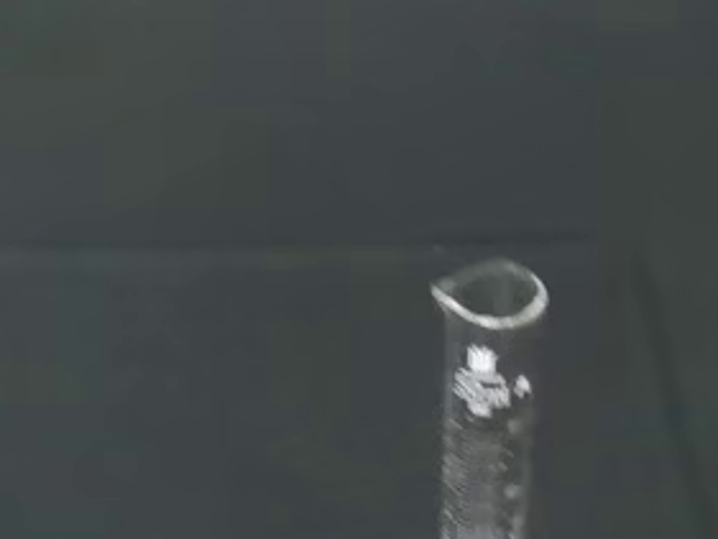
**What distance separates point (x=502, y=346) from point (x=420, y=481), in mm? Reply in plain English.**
Point (x=420, y=481) lies at a distance from point (x=502, y=346) of about 228 millimetres.

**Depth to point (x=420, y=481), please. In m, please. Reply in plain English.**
Point (x=420, y=481) sits 0.645 metres from the camera.

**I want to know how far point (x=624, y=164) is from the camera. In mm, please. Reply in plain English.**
Point (x=624, y=164) is at a depth of 825 millimetres.

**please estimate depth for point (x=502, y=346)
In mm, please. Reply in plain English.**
From the lens, point (x=502, y=346) is about 427 millimetres away.

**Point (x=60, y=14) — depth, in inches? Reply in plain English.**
Seen from the camera, point (x=60, y=14) lies at a depth of 37.4 inches.

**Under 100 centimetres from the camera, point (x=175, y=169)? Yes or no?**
yes

